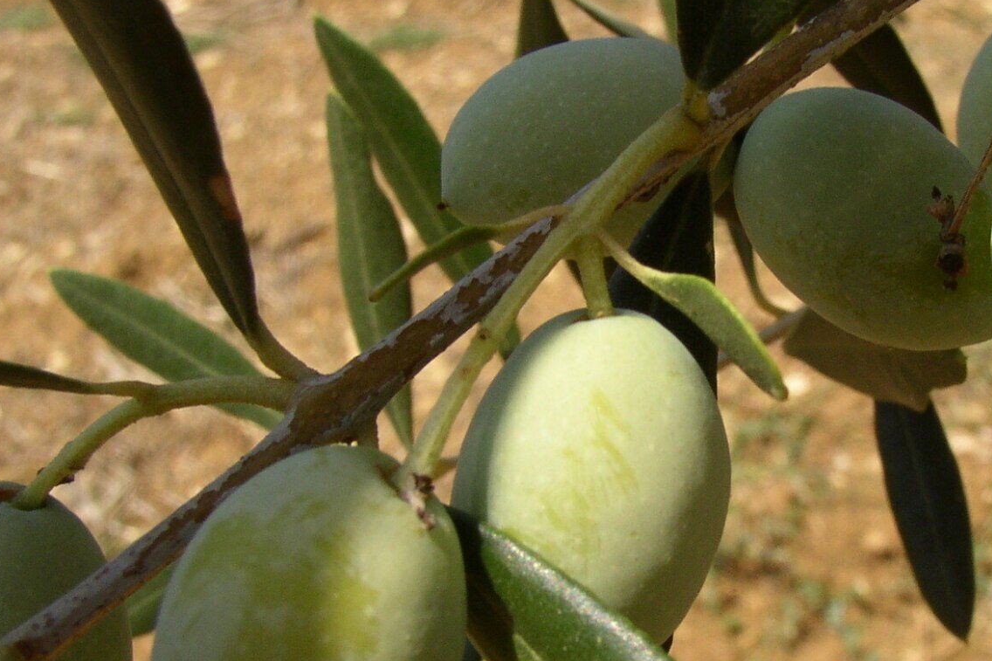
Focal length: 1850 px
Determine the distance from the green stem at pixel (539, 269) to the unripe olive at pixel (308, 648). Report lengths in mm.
26 mm
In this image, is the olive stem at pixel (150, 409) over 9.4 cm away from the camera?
Yep
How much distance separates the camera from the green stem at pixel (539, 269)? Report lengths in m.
0.11 m
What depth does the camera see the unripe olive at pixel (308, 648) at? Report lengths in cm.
11 cm
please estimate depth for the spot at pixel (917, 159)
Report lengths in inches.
5 in
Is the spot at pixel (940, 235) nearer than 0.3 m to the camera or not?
Yep
